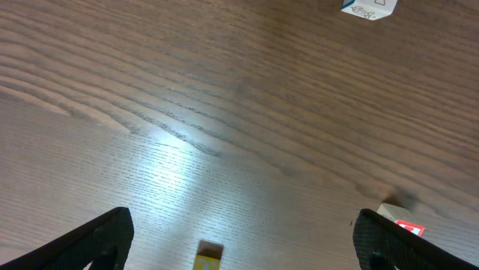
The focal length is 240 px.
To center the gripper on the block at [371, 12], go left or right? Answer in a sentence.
It's right for the block at [371, 12].
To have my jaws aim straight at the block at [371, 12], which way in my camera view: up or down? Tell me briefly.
Up, in the camera frame.
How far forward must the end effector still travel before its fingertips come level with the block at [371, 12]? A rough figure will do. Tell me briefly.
About 0.14 m along the axis.
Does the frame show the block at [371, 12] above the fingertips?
Yes.
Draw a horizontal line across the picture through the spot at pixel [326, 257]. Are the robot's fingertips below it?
No.
